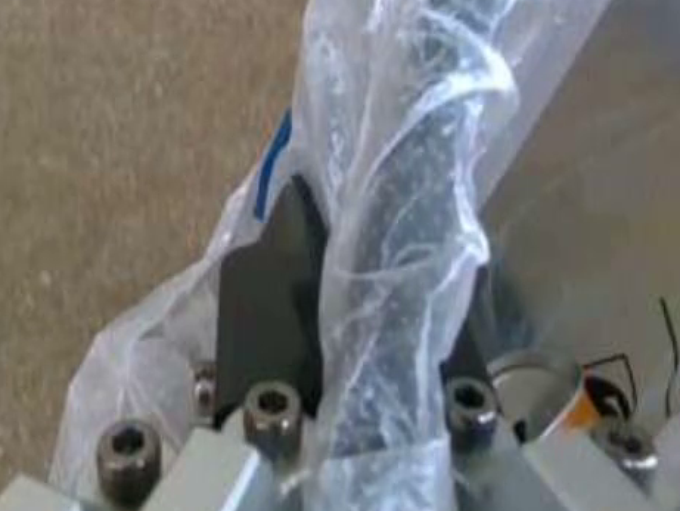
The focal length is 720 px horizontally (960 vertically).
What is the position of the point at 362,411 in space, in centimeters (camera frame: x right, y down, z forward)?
(0.3, 1.6, 10.1)

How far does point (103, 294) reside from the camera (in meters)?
0.41

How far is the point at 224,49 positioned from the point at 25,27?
0.14m

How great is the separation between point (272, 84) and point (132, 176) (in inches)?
4.89

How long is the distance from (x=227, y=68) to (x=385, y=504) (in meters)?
0.45

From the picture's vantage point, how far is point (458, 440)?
10.6 centimetres

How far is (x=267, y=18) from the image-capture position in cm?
55.7

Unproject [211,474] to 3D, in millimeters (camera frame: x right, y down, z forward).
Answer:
(-16, 20, 85)

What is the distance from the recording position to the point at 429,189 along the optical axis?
10.6 centimetres

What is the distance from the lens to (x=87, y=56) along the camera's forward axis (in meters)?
0.48

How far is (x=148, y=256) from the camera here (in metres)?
0.43

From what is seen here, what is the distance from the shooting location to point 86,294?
1.345 ft

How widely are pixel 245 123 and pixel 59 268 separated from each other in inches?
6.12

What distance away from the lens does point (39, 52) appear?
1.550ft

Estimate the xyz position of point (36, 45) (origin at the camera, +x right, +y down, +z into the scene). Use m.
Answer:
(-0.211, -0.109, 0.474)

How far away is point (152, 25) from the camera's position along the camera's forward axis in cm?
51.6
